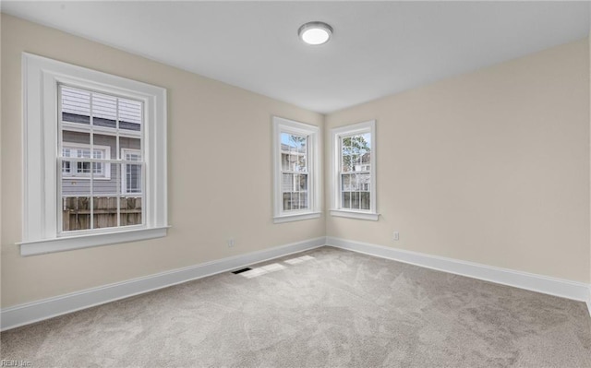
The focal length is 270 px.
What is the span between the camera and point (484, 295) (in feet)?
9.42

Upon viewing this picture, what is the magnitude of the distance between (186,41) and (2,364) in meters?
2.97

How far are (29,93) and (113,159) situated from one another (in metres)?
0.85

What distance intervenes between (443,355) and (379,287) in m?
1.24

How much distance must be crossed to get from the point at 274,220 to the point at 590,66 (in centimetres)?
411

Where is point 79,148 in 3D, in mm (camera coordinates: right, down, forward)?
(-2197, -367, 2729)

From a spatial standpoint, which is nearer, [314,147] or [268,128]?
[268,128]

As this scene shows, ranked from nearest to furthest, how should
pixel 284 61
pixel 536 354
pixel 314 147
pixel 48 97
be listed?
pixel 536 354
pixel 48 97
pixel 284 61
pixel 314 147

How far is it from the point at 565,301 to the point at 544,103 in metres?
2.08

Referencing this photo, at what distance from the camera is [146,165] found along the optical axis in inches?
123

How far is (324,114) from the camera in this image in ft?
17.5

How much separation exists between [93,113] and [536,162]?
4834mm

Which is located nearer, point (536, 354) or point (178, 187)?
point (536, 354)

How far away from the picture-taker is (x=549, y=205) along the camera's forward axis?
2908 millimetres

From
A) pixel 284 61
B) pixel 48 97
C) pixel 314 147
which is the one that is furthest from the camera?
pixel 314 147

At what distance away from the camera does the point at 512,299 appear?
9.11 feet

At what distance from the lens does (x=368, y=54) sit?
118 inches

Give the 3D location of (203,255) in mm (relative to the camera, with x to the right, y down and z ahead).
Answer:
(-1220, 956, 3555)

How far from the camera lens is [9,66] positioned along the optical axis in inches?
90.7

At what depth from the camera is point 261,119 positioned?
429cm

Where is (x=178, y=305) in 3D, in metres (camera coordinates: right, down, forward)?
(-1.17, 1.22, 2.69)

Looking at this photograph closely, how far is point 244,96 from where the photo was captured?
13.3 feet

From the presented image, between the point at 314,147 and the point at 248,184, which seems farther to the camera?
the point at 314,147
